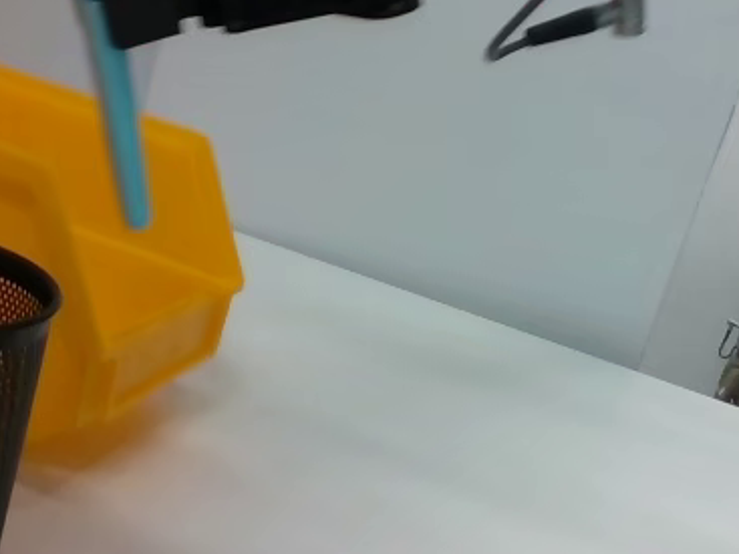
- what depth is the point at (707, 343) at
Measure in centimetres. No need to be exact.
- 263cm
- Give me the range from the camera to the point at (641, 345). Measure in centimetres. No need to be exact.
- 87cm
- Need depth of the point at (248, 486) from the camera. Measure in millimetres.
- 510mm
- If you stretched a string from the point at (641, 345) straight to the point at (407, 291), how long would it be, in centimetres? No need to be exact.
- 17cm
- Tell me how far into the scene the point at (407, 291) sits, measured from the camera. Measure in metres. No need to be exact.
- 0.90m
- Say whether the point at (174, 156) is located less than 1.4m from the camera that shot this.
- yes
